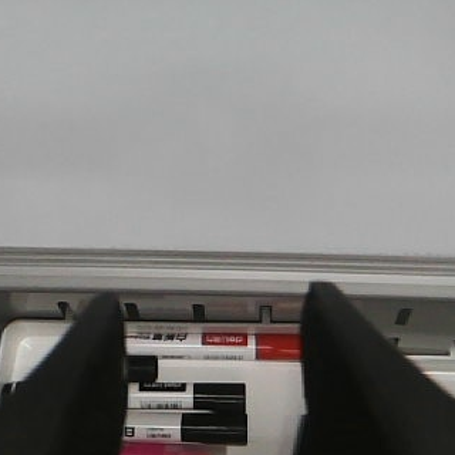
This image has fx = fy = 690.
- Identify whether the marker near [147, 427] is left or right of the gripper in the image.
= left
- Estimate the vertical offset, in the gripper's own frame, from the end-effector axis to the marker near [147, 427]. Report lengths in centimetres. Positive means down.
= 21.7
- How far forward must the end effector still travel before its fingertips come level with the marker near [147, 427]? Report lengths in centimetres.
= 22.0
